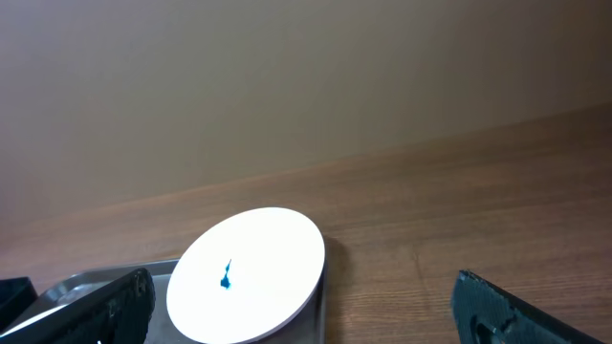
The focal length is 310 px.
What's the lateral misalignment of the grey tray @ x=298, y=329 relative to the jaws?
0.005 metres left
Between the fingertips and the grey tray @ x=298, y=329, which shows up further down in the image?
the grey tray @ x=298, y=329
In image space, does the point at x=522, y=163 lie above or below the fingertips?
above
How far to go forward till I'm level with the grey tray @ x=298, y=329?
0.133 metres
